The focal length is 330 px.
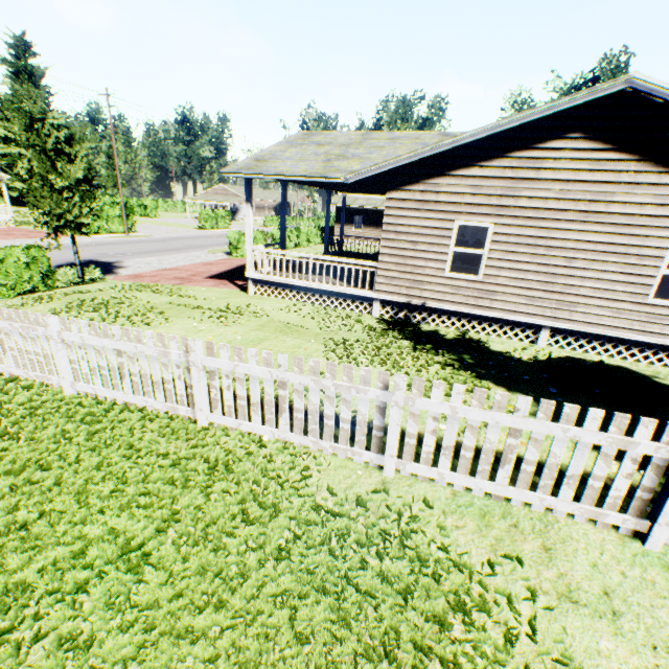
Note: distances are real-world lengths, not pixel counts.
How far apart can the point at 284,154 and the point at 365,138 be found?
11.5ft

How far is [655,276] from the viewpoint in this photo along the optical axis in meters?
8.36

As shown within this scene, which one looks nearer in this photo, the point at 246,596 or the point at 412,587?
the point at 246,596

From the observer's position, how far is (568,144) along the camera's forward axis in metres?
8.19

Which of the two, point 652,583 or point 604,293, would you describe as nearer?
point 652,583

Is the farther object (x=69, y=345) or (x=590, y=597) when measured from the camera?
(x=69, y=345)

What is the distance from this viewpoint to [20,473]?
363 cm

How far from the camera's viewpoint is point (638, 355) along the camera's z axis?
9078 millimetres

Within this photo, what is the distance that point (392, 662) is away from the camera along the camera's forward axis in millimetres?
2131

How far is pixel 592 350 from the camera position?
9812 mm

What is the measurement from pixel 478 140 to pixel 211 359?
8938 mm

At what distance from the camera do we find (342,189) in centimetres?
1639

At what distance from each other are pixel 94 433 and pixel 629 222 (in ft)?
38.6

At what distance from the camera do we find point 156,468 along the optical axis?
11.7 ft

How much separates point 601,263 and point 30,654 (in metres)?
11.7

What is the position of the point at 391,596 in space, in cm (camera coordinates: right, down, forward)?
(42, 195, 249)

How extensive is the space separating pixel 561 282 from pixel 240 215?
66.2 m

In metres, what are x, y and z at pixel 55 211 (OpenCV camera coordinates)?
(-10.69, -4.71, 12.84)

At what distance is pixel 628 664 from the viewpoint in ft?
7.33

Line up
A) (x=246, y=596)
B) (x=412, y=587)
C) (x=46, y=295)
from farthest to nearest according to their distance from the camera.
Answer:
(x=46, y=295) → (x=412, y=587) → (x=246, y=596)

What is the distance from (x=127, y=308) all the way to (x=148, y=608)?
8743 mm

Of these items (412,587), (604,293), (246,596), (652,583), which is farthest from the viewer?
(604,293)

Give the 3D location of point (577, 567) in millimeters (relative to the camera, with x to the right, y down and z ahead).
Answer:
(2068, 1979, 2846)
